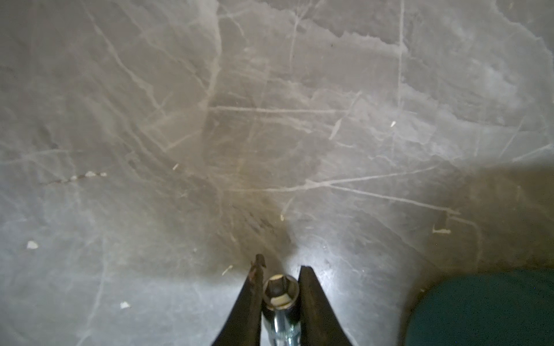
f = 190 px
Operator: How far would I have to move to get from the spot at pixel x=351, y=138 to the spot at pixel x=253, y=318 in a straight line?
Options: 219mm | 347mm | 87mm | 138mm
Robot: 87mm
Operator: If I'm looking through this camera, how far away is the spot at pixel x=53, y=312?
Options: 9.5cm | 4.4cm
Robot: 9.5cm
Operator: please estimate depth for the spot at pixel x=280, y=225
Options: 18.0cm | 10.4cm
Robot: 10.4cm
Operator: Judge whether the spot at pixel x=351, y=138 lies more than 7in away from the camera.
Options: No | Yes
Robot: No
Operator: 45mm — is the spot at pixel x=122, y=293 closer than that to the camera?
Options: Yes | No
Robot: No
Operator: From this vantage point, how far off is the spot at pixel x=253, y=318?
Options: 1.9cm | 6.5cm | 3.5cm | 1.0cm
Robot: 6.5cm
